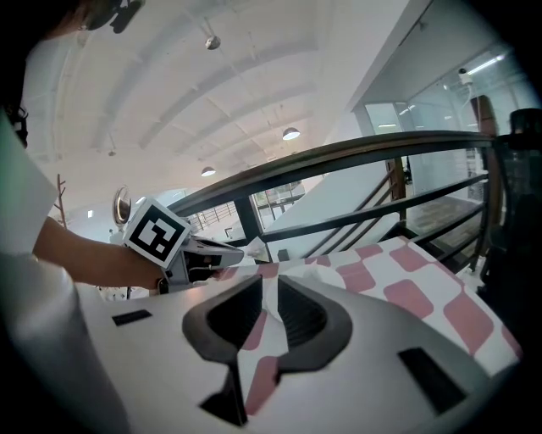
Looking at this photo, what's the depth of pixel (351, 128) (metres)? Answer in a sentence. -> Pixel (351, 128) sits about 2.41 meters away.
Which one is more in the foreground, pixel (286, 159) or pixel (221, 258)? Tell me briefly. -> Pixel (221, 258), it seems.
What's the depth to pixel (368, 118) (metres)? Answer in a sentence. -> It's roughly 1.98 meters from the lens.
